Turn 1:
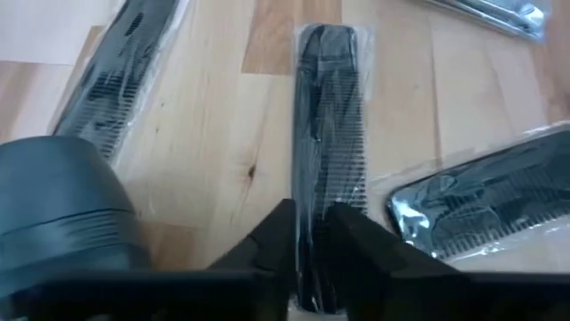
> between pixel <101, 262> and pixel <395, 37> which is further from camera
pixel <395, 37>
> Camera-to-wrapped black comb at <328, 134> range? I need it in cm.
9.0
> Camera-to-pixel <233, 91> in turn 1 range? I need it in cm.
9.8
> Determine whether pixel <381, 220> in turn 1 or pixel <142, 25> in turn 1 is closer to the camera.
pixel <381, 220> in turn 1
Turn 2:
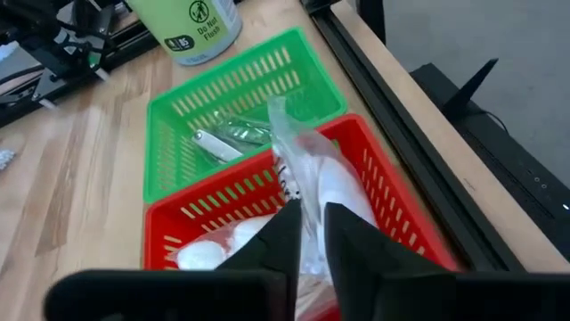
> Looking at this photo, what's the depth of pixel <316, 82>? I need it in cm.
22.7
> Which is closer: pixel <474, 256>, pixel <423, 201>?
pixel <474, 256>
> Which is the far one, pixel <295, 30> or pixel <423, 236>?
pixel <295, 30>
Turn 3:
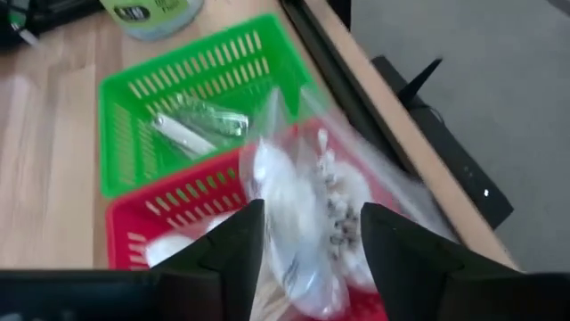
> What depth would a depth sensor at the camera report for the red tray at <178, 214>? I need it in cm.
19.6
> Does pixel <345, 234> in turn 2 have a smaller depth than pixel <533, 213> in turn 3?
yes
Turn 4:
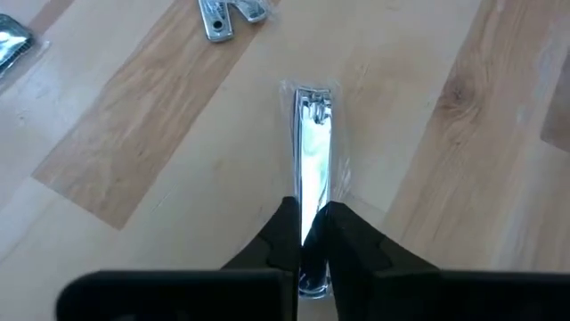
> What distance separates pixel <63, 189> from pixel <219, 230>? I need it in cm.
6.2
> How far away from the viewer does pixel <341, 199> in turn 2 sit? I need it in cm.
13.3
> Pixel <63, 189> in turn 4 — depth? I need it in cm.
10.9
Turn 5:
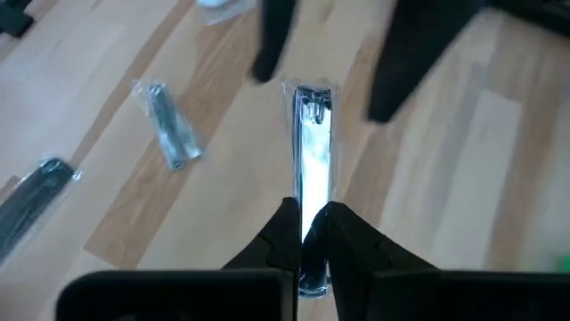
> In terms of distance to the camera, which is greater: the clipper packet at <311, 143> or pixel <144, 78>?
pixel <144, 78>
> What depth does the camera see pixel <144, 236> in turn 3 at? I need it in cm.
18.1
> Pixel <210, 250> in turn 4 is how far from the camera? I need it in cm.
10.4
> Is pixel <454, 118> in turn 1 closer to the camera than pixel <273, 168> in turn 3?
yes
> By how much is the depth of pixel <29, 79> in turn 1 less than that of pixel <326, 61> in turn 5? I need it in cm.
19.0
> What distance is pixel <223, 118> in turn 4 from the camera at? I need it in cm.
11.7
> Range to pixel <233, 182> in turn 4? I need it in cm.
11.0
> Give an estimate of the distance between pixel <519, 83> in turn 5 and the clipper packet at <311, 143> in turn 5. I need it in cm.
31.0
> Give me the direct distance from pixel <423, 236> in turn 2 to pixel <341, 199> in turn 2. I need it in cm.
3.9
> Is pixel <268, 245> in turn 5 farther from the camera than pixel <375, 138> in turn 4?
no
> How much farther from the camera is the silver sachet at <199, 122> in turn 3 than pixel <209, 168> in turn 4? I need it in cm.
14.0
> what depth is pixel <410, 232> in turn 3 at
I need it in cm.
7.8
